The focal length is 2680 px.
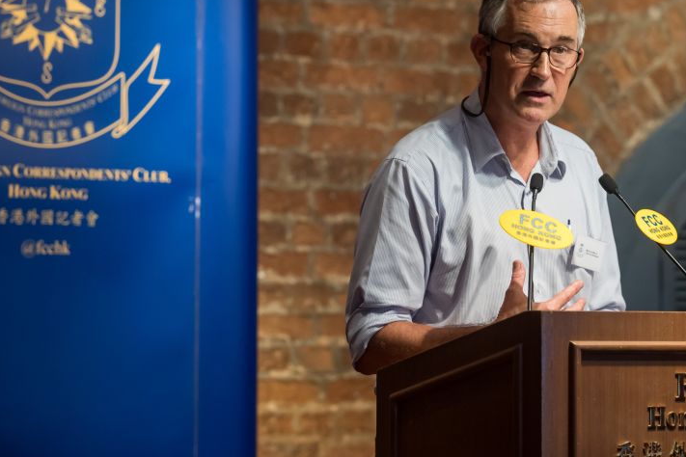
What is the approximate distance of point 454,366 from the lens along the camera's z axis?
13.2ft

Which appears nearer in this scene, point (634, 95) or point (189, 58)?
point (189, 58)

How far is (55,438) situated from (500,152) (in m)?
1.07

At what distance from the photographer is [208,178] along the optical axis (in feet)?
17.4

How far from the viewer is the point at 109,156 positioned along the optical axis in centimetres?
517

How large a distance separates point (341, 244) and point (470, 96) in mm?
2437

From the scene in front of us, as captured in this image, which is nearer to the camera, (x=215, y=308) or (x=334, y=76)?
(x=215, y=308)

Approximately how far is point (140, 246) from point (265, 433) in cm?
276

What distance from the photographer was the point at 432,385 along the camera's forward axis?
414 centimetres

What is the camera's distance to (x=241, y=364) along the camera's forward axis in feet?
17.5

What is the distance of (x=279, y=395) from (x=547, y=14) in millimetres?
2827

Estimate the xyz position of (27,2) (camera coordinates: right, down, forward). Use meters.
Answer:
(-0.61, -0.44, 5.15)

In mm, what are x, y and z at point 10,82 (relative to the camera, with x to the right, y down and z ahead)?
(-634, -278, 5092)

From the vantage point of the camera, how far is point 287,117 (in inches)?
318

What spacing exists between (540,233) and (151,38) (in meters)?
1.35

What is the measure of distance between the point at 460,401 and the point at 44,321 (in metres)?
1.31

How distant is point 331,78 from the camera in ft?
26.8

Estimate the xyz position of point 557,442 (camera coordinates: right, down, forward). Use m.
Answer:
(0.28, 0.28, 3.51)

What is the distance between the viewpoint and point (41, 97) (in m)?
5.10

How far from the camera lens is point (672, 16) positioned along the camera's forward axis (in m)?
8.83

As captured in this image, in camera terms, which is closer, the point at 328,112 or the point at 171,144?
the point at 171,144
